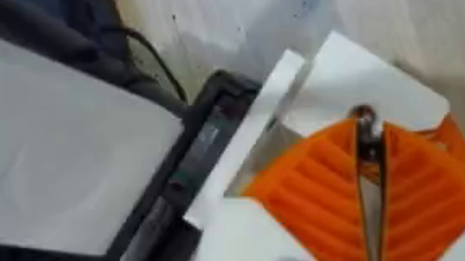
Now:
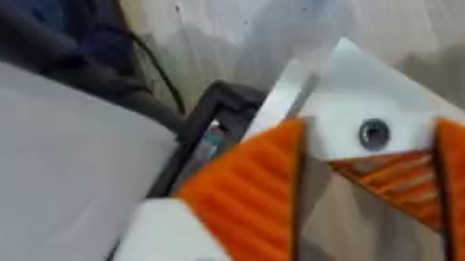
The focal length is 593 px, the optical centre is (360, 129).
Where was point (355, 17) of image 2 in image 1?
[343, 21]
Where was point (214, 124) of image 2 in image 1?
[217, 108]
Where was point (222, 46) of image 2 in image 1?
[217, 52]
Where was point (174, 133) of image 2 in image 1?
[178, 118]
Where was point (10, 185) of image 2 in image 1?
[41, 153]
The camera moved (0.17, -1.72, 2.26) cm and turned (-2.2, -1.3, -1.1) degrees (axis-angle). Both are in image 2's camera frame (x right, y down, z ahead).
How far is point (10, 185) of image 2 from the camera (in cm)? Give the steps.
Same point in image 1: (41, 153)
Lens distortion: small
With the camera's turn undone = (41, 153) rotated by (2.2, 1.3, 1.1) degrees = (58, 124)
Shift in y = 124 − 185 = -61 px
Pixels from centre = 124 − 129 = -5 px
Depth = (focal length × move down − pixels from centre × move ahead) / shift = (593 × (-1.72) − (-5) × 2.26) / (-61) = (-1019.96 − (-11.3)) / (-61) = -1008.66 / (-61) = 16.5 cm
